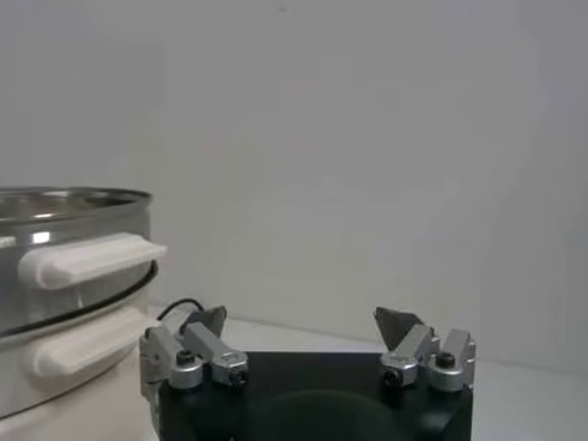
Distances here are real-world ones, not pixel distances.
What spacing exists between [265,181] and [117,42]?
35.1 cm

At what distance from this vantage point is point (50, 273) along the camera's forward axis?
227 millimetres

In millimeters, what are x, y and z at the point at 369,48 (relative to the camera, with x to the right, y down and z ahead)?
(97, -221, 506)

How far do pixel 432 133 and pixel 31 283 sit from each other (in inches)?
17.67

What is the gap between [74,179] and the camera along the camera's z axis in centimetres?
71.9

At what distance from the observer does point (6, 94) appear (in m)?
0.753

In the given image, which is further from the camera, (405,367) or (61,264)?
(61,264)

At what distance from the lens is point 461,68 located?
47.3cm

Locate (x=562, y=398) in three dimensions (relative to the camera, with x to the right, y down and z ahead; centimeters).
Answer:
(29.9, 19.9, 44.2)

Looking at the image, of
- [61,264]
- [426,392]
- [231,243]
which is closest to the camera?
[426,392]

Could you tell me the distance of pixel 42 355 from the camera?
23.8cm

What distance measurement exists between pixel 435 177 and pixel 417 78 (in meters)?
0.126

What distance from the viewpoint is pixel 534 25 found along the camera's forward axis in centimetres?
44.0

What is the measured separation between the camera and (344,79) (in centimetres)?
52.4

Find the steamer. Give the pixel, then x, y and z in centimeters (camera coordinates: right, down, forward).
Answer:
(5,276), at (-17.5, 3.4, 23.1)

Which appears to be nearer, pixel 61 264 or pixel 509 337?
pixel 61 264

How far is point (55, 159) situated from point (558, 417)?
2.812ft

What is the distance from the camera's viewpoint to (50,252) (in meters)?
0.240
